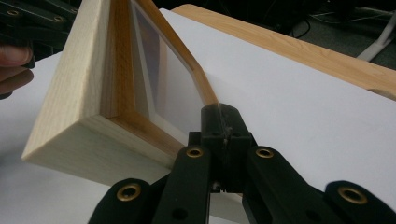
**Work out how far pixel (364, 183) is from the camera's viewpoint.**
about 205 mm

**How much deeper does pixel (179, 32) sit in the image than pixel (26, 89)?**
about 86 mm

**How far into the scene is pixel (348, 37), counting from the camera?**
about 1433 mm

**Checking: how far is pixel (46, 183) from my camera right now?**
about 248 mm

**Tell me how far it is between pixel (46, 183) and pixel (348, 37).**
about 1837 mm

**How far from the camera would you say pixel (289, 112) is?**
about 277 mm

